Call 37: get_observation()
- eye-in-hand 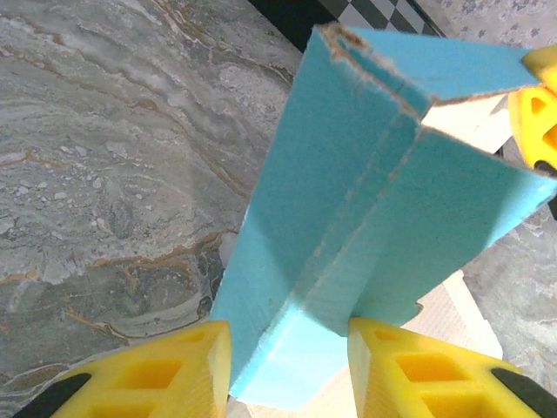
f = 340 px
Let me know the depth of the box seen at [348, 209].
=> Around 6.8 centimeters
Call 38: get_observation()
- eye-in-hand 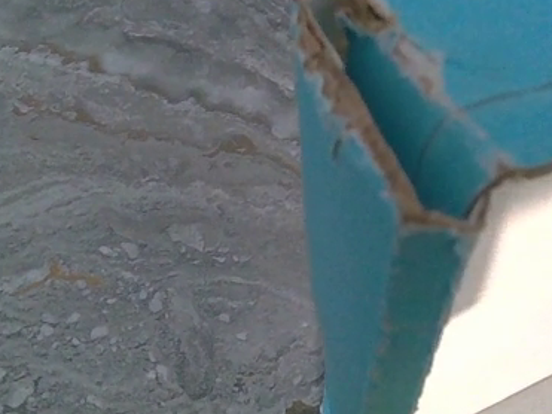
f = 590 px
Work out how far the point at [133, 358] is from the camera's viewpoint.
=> Around 15.3 centimeters
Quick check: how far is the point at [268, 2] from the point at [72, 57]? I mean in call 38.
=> Around 6.9 centimeters
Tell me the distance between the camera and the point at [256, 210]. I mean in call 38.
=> Around 17.6 centimeters
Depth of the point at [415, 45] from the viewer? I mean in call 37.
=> Around 7.7 centimeters
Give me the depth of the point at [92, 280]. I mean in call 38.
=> Around 16.1 centimeters
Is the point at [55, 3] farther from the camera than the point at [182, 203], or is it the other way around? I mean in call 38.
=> The point at [55, 3]
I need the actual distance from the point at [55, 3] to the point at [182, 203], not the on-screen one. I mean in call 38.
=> Around 8.1 centimeters
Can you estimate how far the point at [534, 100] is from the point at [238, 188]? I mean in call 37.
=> Around 14.1 centimeters
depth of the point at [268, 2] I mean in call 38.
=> Around 21.4 centimeters
